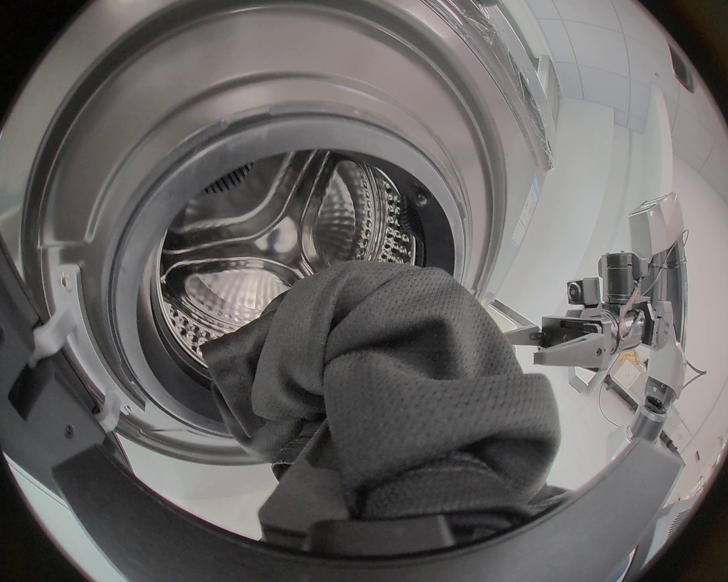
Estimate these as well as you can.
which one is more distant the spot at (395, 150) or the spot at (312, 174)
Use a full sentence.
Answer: In this photo, of the spot at (395, 150) and the spot at (312, 174), the more distant one is the spot at (312, 174).
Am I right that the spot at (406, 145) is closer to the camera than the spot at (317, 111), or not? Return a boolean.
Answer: False
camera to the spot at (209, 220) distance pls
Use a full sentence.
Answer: In camera coordinates, the spot at (209, 220) has a depth of 11.0 in.
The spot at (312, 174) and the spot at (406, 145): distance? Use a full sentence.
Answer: The vector from the spot at (312, 174) to the spot at (406, 145) has a length of 11.7 in.
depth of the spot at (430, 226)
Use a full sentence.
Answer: The spot at (430, 226) is at a depth of 7.1 in.
